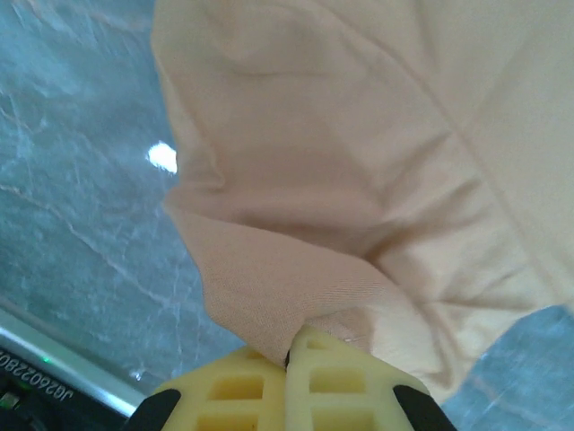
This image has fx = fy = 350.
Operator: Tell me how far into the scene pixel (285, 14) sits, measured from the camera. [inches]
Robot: 4.3 inches
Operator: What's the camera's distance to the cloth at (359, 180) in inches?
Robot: 5.0 inches
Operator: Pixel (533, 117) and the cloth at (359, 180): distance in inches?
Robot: 2.4 inches
